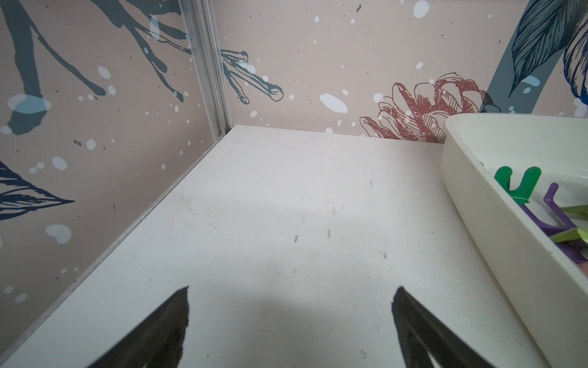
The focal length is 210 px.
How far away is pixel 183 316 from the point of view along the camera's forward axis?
91 millimetres

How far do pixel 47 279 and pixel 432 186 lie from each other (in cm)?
50.2

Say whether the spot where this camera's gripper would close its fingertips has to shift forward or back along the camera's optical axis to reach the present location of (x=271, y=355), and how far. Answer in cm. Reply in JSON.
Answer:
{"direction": "forward", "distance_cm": 6.7}

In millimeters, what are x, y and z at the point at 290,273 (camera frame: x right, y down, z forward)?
(0, 90, 212)

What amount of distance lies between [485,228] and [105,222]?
0.457 m

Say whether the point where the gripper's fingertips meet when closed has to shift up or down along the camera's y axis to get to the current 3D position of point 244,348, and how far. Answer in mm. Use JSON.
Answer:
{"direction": "down", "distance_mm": 77}

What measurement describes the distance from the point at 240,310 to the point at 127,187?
10.14 inches

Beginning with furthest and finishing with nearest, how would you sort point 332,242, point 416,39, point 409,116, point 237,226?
1. point 409,116
2. point 416,39
3. point 237,226
4. point 332,242

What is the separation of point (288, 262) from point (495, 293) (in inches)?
7.71

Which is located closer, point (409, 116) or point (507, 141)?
point (507, 141)

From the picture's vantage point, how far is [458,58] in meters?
0.354

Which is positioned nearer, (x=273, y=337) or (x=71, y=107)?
(x=273, y=337)

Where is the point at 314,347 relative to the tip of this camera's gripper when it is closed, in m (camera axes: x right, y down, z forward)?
(0.020, 0.075, 0.069)

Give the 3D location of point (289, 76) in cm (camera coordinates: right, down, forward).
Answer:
(-0.1, -20.5, 43.7)

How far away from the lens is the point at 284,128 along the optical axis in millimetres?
499

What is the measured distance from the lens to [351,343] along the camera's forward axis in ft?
0.545

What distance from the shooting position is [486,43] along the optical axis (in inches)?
13.29

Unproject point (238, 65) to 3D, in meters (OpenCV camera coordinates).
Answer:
(-0.114, -0.231, 0.448)

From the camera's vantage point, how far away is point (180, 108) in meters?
0.396

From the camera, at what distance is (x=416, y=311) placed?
3.06 inches

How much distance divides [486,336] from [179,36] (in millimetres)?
554

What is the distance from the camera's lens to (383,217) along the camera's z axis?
0.264m

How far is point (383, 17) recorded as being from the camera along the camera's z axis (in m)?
0.345

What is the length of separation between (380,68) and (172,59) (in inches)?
14.96

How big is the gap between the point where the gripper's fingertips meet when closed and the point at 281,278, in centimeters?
12.0

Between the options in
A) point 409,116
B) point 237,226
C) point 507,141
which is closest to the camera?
point 237,226

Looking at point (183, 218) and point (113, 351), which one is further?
point (183, 218)
